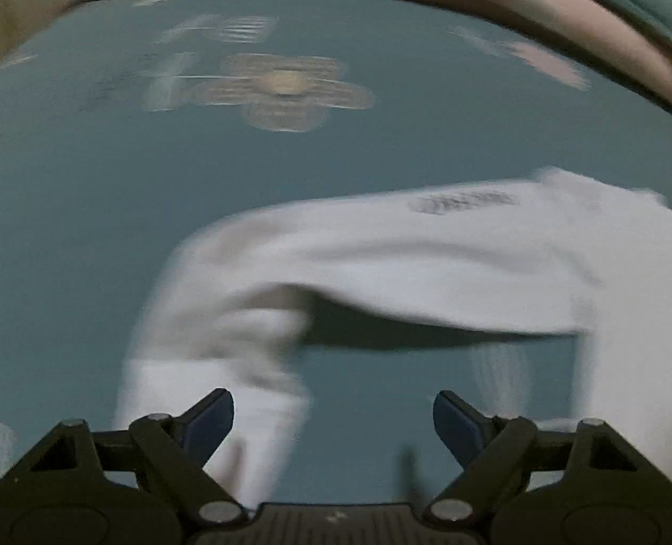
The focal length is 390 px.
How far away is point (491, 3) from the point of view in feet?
1.930

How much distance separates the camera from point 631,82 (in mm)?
614

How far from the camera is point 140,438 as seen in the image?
0.281 feet

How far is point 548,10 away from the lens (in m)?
0.569

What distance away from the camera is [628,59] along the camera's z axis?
1.904 feet

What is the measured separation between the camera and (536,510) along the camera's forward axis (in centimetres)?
5.5

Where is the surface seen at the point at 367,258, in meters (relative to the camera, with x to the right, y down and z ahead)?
(0.018, -0.008, 0.238)

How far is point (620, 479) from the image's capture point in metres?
0.058

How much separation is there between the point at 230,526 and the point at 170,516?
11 mm

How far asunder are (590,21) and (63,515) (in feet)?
3.076

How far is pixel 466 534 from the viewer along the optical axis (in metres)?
0.053

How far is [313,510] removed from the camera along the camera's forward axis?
0.060 m

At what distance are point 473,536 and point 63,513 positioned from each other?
0.071m

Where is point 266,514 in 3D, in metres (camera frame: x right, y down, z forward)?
(-0.012, 0.041, 0.059)

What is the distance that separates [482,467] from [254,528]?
50mm

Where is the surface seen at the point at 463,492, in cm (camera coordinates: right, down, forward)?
(2.5, 4.2, 6.6)
